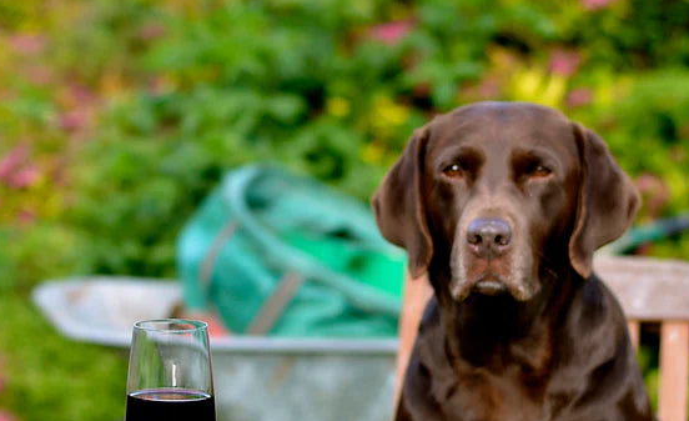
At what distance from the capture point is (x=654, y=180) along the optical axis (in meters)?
4.60

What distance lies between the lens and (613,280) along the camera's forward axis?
2.76 metres

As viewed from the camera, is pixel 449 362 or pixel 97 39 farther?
pixel 97 39

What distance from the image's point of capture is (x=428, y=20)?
501 centimetres

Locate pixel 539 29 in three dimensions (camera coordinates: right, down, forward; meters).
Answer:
(0.67, -0.62, 4.87)

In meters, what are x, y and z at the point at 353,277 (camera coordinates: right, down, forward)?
(0.03, 0.20, 4.16)

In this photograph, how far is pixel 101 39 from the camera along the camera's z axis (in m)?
6.28

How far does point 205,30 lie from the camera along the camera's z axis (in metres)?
5.21

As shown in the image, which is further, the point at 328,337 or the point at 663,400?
the point at 328,337

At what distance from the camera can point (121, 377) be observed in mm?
4813

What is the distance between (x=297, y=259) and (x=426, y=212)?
4.17 ft

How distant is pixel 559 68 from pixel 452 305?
8.46ft

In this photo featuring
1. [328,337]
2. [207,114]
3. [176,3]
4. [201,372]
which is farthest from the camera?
[176,3]

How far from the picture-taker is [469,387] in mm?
2407

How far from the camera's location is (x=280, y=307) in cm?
383

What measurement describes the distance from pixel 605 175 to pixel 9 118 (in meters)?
4.04

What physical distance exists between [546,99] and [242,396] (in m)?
1.76

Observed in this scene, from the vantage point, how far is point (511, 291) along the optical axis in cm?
233

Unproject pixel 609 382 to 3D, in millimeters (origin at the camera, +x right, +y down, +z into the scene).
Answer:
(451, 293, 2394)

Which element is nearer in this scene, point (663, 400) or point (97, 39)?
point (663, 400)

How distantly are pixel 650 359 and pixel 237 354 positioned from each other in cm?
182

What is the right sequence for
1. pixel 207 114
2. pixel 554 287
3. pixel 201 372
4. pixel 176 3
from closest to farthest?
pixel 201 372
pixel 554 287
pixel 207 114
pixel 176 3

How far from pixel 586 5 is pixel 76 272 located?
207 centimetres
